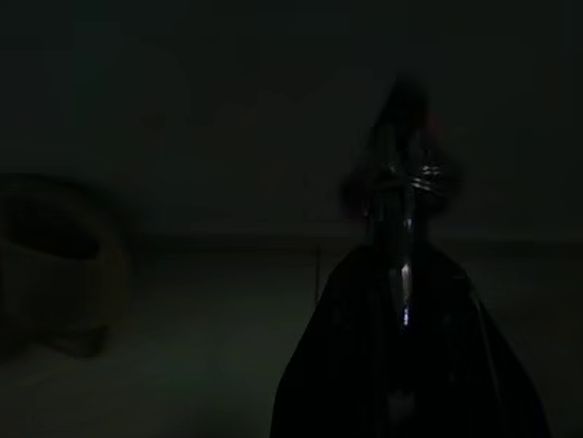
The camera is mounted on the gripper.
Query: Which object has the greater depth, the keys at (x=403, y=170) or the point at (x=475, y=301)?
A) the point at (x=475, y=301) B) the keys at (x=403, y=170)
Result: B)
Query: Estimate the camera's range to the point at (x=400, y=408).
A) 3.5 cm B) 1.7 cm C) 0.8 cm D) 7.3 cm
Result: D)
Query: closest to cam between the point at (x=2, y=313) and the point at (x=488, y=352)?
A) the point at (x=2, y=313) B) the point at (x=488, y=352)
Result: B)
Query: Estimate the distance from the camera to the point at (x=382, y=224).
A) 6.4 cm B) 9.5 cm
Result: B)
